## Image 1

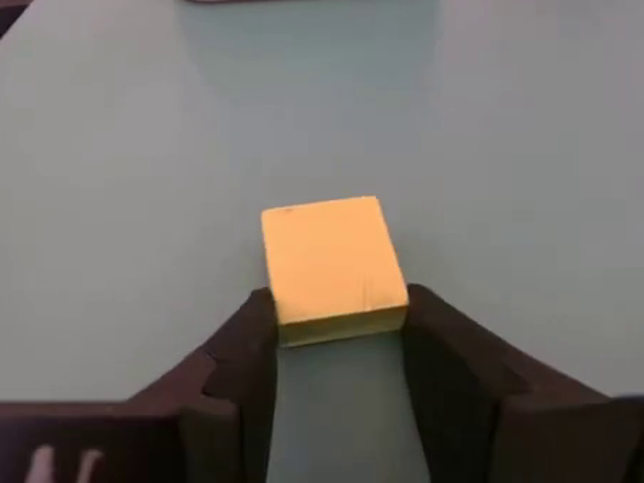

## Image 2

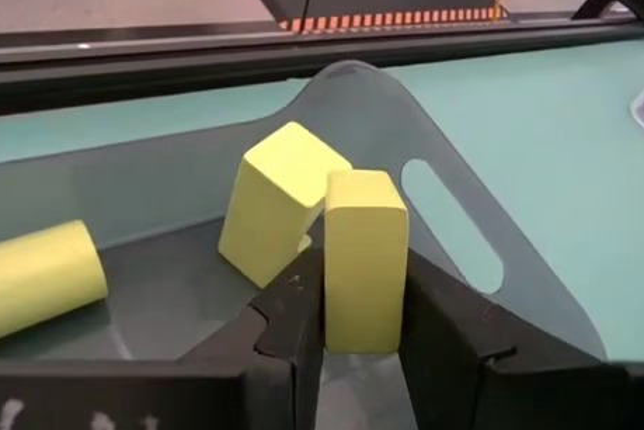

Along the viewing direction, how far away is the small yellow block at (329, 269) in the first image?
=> 10 centimeters, roughly.
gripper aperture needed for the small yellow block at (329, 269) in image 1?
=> About 3 centimeters across.
